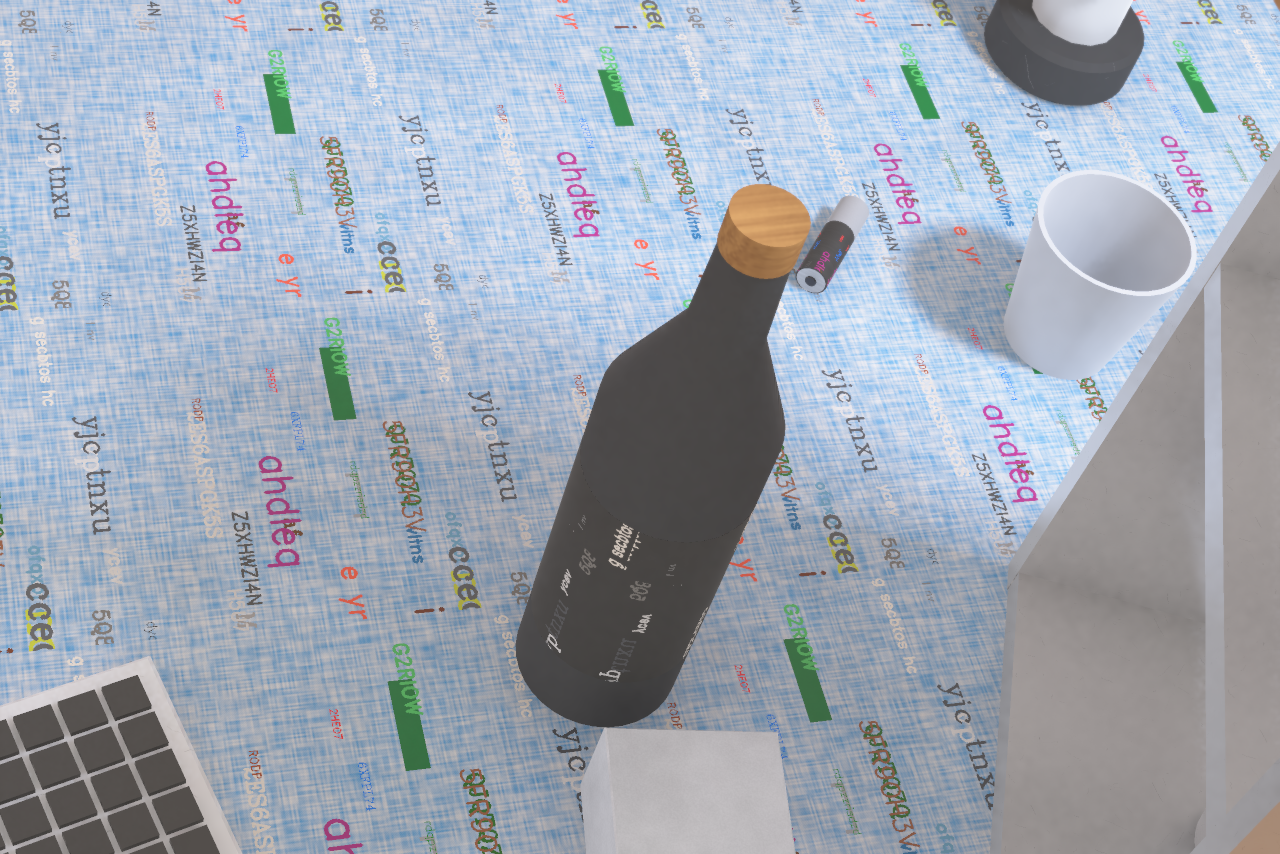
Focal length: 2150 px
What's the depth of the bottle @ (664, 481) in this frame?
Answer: 82cm
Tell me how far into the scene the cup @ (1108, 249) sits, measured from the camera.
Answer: 117cm
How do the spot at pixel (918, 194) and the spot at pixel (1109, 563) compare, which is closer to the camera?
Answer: the spot at pixel (1109, 563)
